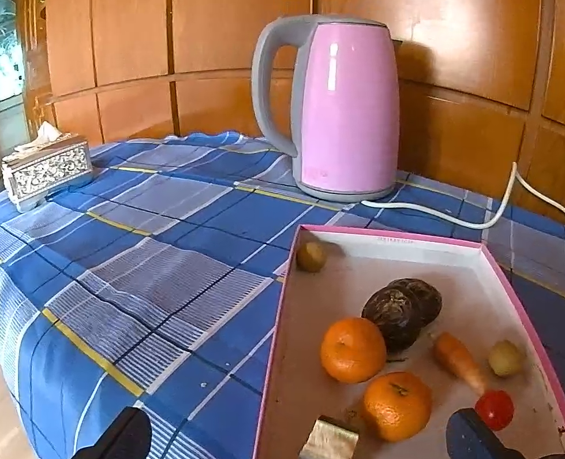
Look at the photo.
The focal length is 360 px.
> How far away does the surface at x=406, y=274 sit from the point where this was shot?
roughly 31.3 centimeters
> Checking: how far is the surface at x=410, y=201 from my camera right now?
roughly 47.1 centimeters
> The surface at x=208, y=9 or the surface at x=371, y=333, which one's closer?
the surface at x=371, y=333
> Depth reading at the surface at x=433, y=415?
roughly 18.1 centimeters
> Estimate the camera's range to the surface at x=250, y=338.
roughly 24.7 centimeters
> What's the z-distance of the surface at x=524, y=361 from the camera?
roughly 19.6 centimeters
